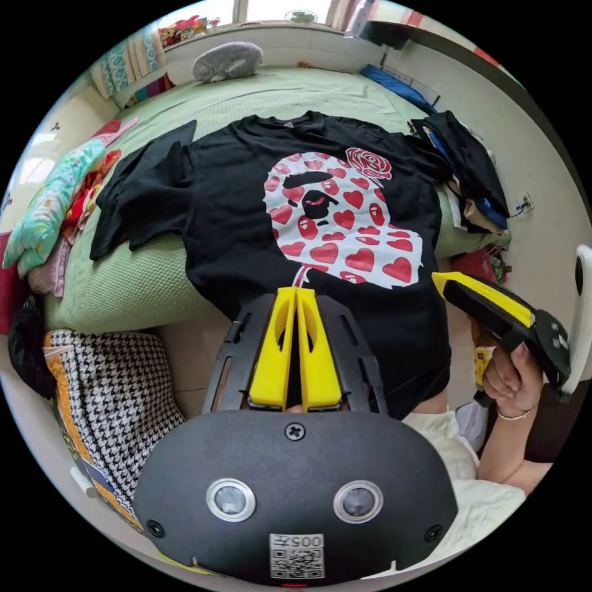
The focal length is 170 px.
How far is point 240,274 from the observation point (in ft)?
0.78

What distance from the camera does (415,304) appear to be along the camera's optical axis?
211 millimetres

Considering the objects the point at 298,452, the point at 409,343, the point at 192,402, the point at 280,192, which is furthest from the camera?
the point at 192,402

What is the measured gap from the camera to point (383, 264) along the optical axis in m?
0.23

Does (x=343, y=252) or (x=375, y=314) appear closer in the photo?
(x=375, y=314)

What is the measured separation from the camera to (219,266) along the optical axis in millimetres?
249

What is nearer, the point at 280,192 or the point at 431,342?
the point at 431,342

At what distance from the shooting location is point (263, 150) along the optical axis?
29.1 centimetres

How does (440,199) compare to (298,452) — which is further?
(440,199)

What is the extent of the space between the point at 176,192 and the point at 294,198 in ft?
0.73

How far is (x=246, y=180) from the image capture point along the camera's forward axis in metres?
0.28

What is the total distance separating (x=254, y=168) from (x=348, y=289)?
30.5 centimetres

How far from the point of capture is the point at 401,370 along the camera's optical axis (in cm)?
20.9

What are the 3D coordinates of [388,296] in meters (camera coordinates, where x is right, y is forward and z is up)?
(0.117, 0.211, 0.005)

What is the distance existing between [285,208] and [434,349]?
336 millimetres

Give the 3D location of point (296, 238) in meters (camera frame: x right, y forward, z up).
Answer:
(-0.004, 0.281, 0.103)

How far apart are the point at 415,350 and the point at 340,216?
9.89 inches

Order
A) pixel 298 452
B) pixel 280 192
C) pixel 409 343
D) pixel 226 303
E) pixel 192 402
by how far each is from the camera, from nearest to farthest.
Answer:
pixel 298 452
pixel 409 343
pixel 226 303
pixel 280 192
pixel 192 402

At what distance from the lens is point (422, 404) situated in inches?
8.87

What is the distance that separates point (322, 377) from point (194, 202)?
1.131 ft

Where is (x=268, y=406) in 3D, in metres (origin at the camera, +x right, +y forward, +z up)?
(-0.012, 0.061, -0.043)

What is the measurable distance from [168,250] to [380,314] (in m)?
0.37

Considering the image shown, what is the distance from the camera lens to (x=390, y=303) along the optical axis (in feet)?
0.69
